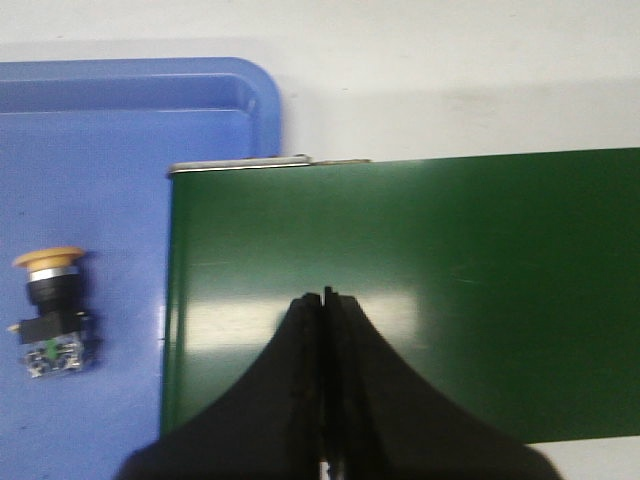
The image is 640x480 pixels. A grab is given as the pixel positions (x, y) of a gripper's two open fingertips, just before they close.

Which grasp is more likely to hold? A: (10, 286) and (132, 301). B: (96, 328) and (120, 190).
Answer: A

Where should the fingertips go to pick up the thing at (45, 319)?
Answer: [[8, 322], [115, 302]]

